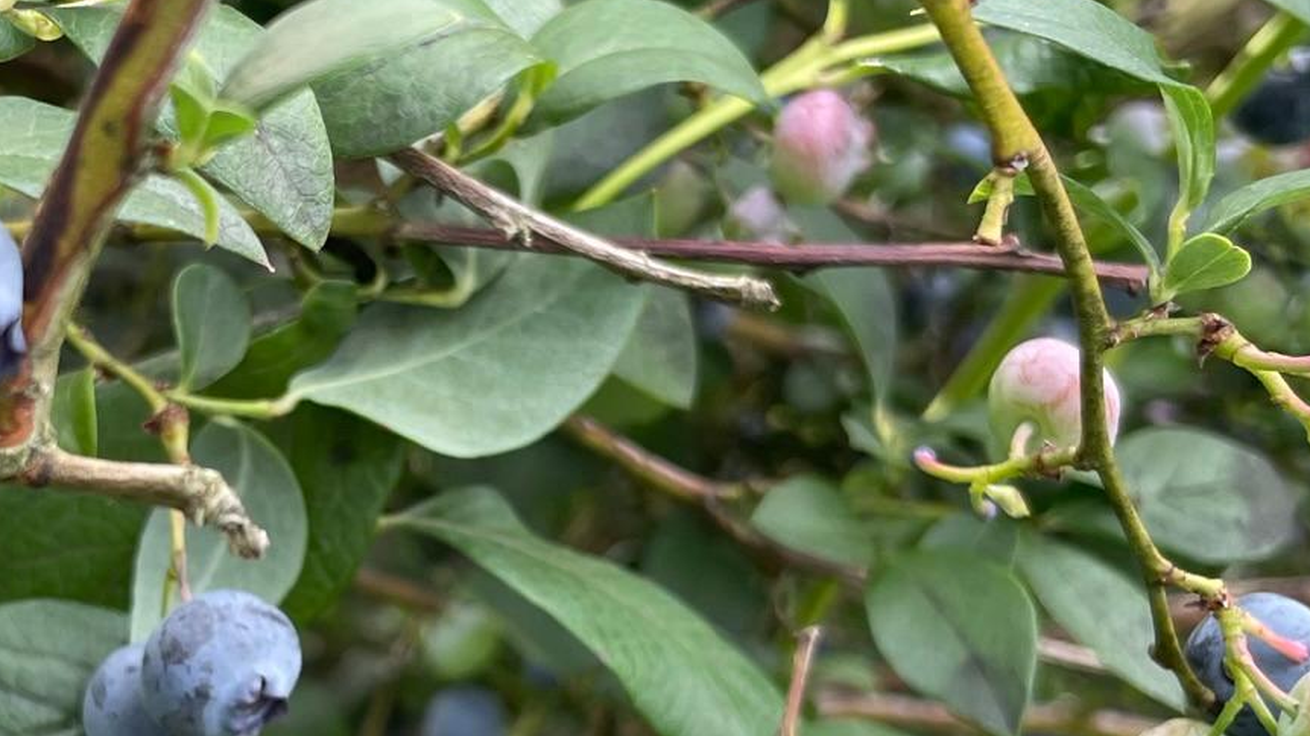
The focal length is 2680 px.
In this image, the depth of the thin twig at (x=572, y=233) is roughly twenty centimetres.
